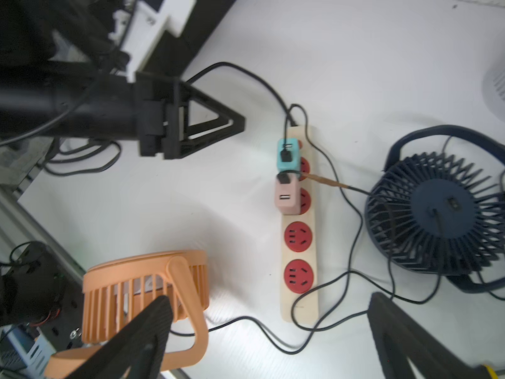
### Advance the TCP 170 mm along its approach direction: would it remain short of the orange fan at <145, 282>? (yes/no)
no

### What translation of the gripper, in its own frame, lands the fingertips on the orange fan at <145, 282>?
The TCP reaches the orange fan at <145, 282> after a tool-frame translation of 129 mm left, 92 mm down and 91 mm forward.

